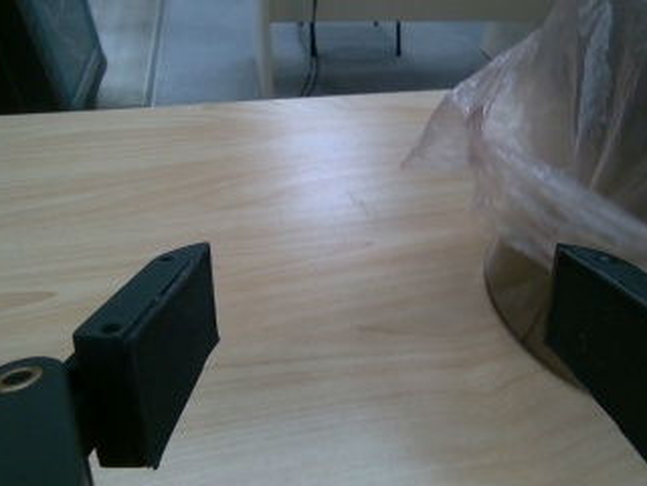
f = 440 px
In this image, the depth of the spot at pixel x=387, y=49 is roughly 82.4 inches.
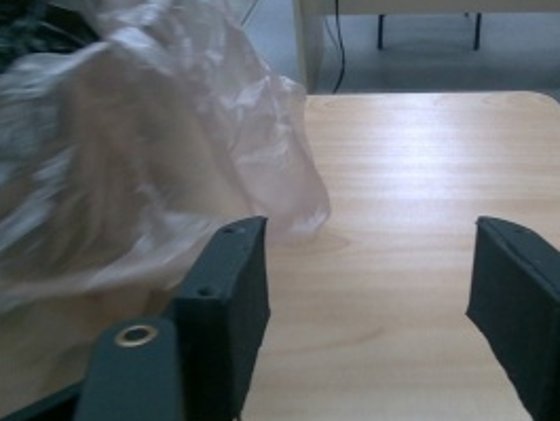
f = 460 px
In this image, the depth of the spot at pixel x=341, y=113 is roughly 15.6 inches.
